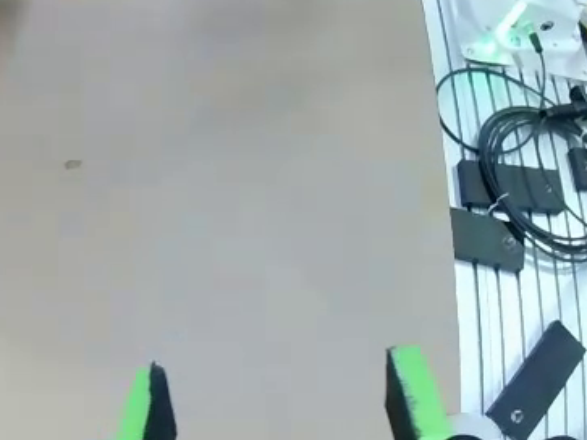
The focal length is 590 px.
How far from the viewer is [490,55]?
32.21 inches

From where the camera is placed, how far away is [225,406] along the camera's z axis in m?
0.449

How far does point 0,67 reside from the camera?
538 millimetres

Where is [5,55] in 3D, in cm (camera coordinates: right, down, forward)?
(-29.8, -17.4, 54.4)

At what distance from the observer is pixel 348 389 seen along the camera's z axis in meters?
0.469

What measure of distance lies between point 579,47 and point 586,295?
407mm

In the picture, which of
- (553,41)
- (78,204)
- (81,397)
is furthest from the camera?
(553,41)

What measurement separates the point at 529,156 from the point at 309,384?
0.487 metres

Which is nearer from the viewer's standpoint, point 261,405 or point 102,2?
point 261,405

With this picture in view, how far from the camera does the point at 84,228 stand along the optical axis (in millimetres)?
486

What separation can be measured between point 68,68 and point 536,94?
649 mm

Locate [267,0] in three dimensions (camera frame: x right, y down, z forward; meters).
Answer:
(-0.026, -0.243, 0.619)

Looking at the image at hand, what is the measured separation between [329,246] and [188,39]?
0.261m

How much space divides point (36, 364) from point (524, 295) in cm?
56.0

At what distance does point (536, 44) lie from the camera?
0.783 m

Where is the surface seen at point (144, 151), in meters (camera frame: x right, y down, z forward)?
(-0.136, -0.063, 0.523)

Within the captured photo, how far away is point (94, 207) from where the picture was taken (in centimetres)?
49.5

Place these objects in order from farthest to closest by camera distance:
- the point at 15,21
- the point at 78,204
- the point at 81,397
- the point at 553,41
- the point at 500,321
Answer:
the point at 553,41
the point at 500,321
the point at 15,21
the point at 78,204
the point at 81,397

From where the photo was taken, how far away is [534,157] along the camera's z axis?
0.766m

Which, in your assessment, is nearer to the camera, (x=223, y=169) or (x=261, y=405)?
(x=261, y=405)

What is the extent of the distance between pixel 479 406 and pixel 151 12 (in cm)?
57.3

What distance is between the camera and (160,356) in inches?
17.94

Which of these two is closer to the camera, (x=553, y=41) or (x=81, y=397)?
(x=81, y=397)
